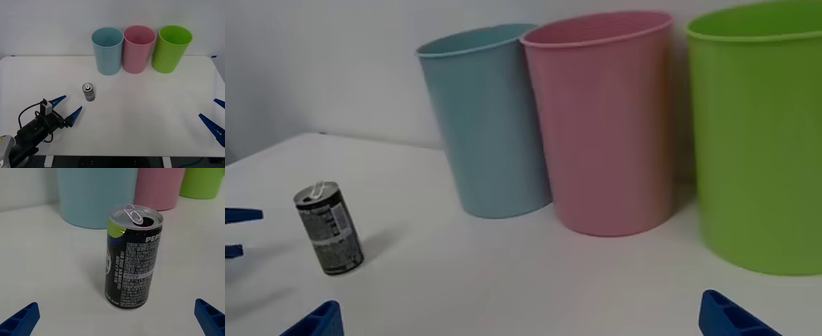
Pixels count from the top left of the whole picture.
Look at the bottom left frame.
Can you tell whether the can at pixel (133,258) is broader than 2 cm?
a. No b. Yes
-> b
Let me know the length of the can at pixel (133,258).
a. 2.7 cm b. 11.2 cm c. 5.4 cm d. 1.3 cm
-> b
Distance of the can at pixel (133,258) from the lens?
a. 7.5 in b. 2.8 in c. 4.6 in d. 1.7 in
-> a
